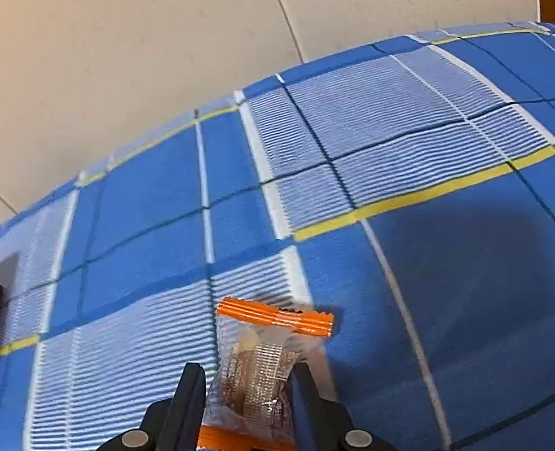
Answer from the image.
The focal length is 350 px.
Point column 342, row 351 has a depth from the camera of 12.3 cm.
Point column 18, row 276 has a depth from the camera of 24.1 cm.
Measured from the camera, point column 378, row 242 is 15.0 cm away.
